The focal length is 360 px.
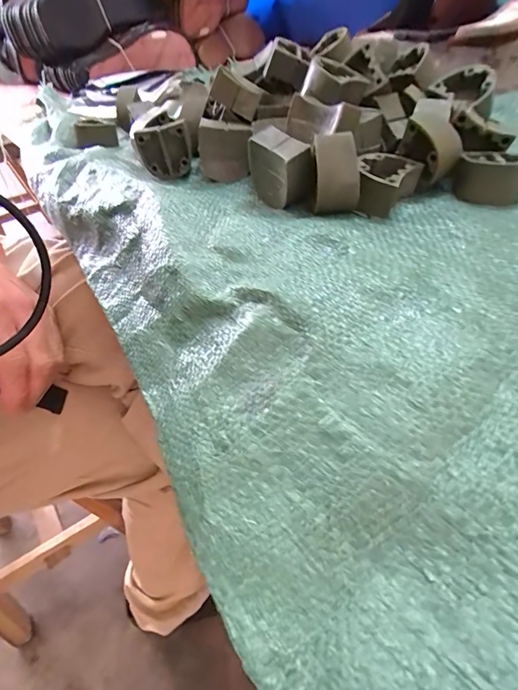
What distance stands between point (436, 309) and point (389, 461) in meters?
0.075

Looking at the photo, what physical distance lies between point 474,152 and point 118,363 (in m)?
0.322

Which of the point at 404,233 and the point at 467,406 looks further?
the point at 404,233

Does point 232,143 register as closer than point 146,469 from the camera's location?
Yes

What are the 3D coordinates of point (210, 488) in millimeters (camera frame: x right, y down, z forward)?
(-18, 54, 133)

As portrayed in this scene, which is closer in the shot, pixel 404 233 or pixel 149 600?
pixel 404 233

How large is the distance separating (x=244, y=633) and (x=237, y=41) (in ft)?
3.322

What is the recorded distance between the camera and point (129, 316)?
0.234 meters

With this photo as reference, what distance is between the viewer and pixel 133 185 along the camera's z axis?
27.2cm

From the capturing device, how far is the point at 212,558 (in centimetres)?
12.1

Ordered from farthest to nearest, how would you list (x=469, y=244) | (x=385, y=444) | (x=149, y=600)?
(x=149, y=600) → (x=469, y=244) → (x=385, y=444)

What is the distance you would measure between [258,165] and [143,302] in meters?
0.129

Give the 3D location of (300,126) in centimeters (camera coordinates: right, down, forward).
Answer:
(2.9, -15.5, 25.3)

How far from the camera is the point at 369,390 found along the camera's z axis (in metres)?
0.137

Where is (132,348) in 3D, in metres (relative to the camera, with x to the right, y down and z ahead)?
(-0.077, 0.002, 0.217)

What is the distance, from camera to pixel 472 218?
0.218 m

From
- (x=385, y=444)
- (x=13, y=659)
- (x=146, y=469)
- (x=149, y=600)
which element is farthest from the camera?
(x=13, y=659)

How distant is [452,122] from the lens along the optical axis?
0.821 ft

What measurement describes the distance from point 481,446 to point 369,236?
13.5 cm

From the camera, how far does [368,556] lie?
111mm

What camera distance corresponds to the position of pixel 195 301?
0.192 m

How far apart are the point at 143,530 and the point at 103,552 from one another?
0.399m

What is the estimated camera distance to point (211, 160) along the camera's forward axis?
0.963 feet
